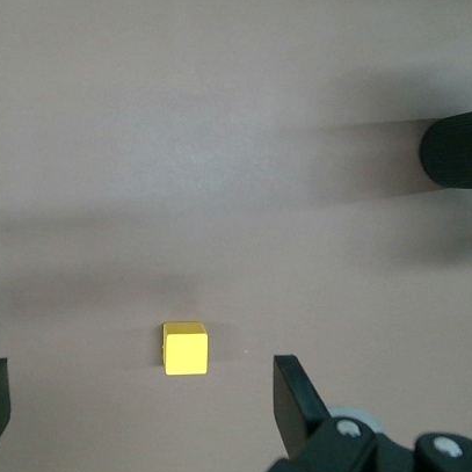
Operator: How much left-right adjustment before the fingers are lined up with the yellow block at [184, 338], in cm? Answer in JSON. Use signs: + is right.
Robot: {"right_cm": 3.1}
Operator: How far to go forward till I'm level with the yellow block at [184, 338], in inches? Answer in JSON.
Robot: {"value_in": 13.9}
